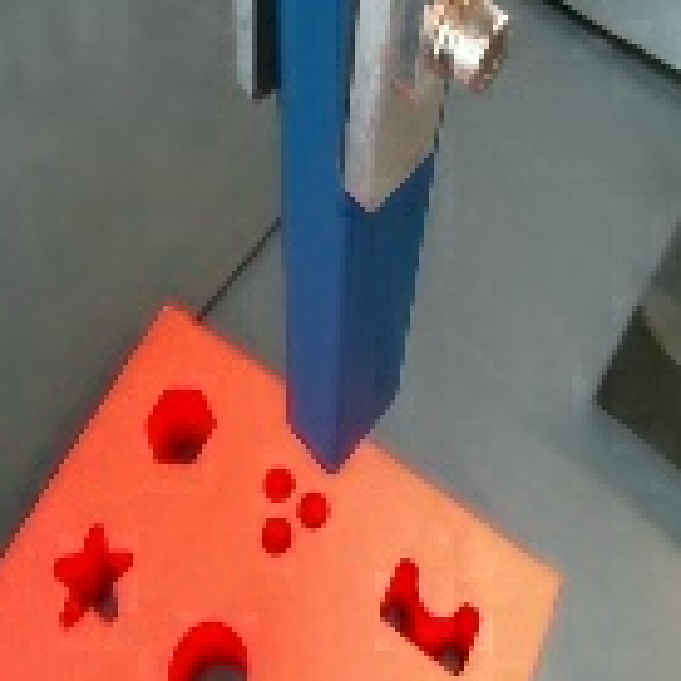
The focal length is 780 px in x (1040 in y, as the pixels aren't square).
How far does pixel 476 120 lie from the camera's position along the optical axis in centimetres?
56.5

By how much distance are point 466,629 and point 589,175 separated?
279 millimetres

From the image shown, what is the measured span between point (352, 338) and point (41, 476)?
0.29m

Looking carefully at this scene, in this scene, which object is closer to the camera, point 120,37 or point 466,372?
point 120,37

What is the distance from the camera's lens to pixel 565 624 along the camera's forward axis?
417 millimetres

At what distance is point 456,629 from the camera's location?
379mm

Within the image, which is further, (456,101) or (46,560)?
(456,101)

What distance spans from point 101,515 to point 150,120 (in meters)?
0.18

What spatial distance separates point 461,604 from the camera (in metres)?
0.37

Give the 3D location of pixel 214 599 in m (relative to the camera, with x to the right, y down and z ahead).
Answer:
(-0.059, 0.089, 0.361)

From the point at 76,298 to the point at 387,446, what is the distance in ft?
0.62

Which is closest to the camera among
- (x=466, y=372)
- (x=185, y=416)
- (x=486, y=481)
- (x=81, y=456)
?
(x=81, y=456)

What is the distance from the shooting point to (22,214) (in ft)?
1.33

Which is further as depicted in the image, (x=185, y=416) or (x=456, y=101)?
(x=456, y=101)

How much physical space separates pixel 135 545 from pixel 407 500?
0.433ft

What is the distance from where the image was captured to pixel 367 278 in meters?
0.18

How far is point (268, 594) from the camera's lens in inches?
14.33

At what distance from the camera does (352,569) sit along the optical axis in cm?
37.1

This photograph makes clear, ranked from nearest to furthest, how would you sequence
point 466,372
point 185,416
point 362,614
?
point 362,614 → point 185,416 → point 466,372

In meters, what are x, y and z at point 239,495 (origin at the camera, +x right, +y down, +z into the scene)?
(-0.050, 0.057, 0.383)

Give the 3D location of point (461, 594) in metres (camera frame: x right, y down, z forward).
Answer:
(0.055, 0.087, 0.368)

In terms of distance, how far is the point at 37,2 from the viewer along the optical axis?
0.40 meters

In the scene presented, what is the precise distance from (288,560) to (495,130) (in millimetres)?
303
